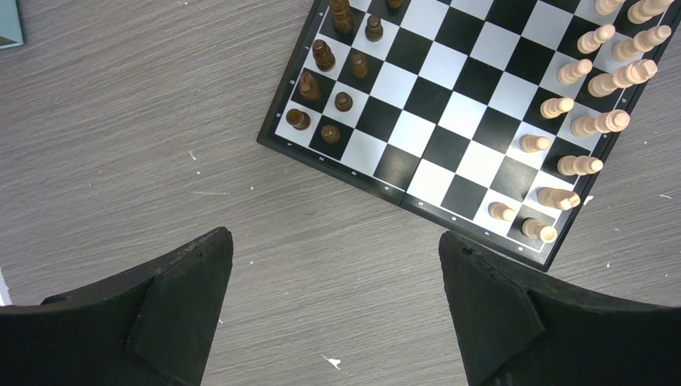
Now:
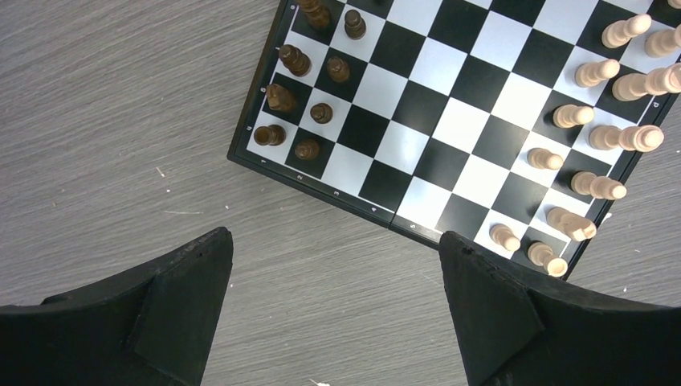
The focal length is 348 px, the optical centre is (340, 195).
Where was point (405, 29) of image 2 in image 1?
[415, 34]
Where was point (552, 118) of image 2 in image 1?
[540, 110]
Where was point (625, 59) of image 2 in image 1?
[597, 62]
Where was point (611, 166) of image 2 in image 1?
[591, 151]
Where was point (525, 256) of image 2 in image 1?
[520, 232]
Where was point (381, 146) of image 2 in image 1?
[394, 132]
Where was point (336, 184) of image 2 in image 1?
[353, 165]
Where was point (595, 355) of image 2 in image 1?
on the gripper
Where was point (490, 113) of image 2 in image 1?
[487, 105]
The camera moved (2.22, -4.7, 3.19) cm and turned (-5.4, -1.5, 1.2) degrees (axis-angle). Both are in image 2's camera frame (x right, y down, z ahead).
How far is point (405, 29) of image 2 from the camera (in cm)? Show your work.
In image 1: (415, 34)
Lens distortion: small
Corrected for the turn = (415, 34) rotated by (5.4, 1.5, -1.2) degrees = (425, -11)
Shift in y = -11 - 29 = -40 px
Pixels from centre = -11 - 195 = -206 px
Depth = (focal length × move down - pixels from centre × move ahead) / shift = (348 × (-4.7) - (-206) × 3.19) / (-40) = (-1635.6 - (-657.14)) / (-40) = -978.46 / (-40) = 24.5 cm
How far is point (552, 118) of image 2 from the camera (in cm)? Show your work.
In image 1: (540, 110)
Lens distortion: small
Corrected for the turn = (540, 110) rotated by (5.4, 1.5, -1.2) degrees = (556, 68)
Shift in y = 68 - 118 = -50 px
Pixels from centre = 68 - 195 = -127 px
Depth = (focal length × move down - pixels from centre × move ahead) / shift = (348 × (-4.7) - (-127) × 3.19) / (-50) = (-1635.6 - (-405.13)) / (-50) = -1230.47 / (-50) = 24.6 cm
